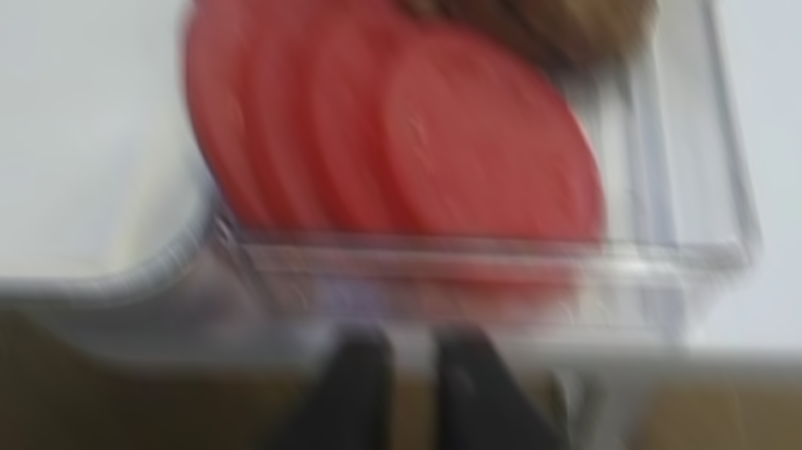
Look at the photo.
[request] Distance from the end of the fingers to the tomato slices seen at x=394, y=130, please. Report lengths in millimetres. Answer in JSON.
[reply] {"result_mm": 157}
